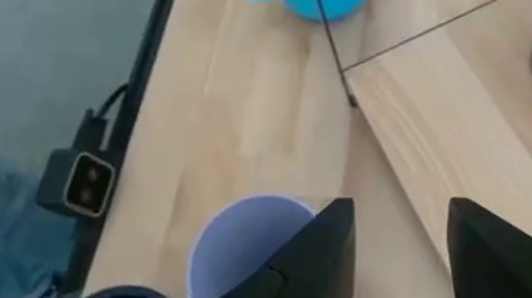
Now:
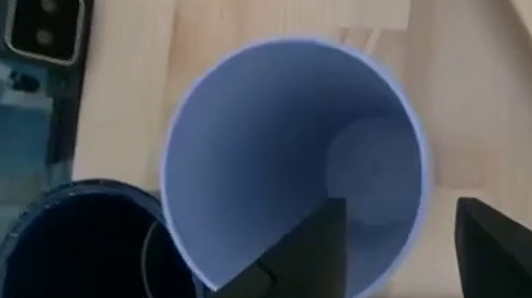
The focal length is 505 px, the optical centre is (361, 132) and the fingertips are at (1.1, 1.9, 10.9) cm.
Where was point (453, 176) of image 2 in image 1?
out of view
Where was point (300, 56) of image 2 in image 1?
[275, 203]
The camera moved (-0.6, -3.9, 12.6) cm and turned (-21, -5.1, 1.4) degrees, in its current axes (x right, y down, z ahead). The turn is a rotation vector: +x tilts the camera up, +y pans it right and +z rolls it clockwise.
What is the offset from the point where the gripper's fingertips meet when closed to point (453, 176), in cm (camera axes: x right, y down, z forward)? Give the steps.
In image 1: out of view, so can't triangulate
Depth by eye ≈ 24.9 cm
Right of the camera = (x - centre x) · depth / focal length = (453 - 361) · 24.9 / 505 = 4.5 cm
Down from the camera = (y - centre y) · depth / focal length = (176 - 132) · 24.9 / 505 = 2.2 cm
From the fingertips = (right, down, depth) - fingertips = (4.5, 2.2, 24.9) - (1.1, 1.9, 10.9) = (3.4, 0.3, 14.0) cm
Between the fingers? no
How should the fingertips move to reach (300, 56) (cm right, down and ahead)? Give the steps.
In image 1: (275, 203)
Lens distortion: small, but the parallax is too slight for a reliable depth
Depth by eye ≈ 15.5 cm
Right of the camera = (x - centre x) · depth / focal length = (300 - 361) · 15.5 / 505 = -1.9 cm
Down from the camera = (y - centre y) · depth / focal length = (56 - 132) · 15.5 / 505 = -2.3 cm
From the fingertips = (right, down, depth) - fingertips = (-1.9, -2.3, 15.5) - (1.1, 1.9, 10.9) = (-3.0, -4.2, 4.6) cm
Between the fingers? no
